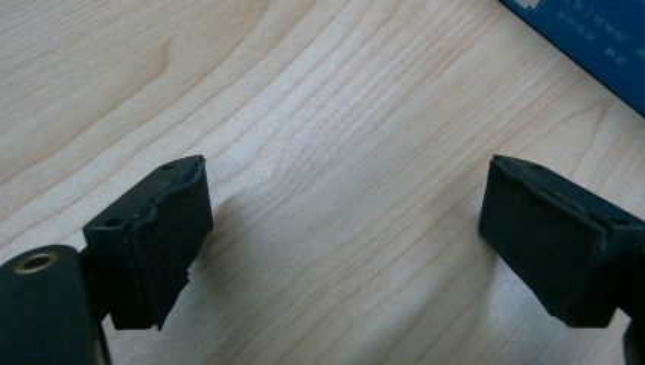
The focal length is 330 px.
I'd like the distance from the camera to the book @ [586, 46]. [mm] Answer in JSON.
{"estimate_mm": 120}
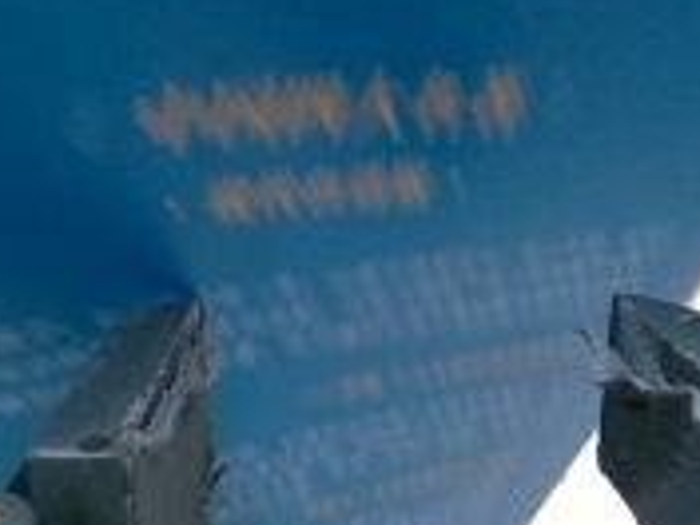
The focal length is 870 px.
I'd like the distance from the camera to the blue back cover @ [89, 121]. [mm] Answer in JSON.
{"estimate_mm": 99}
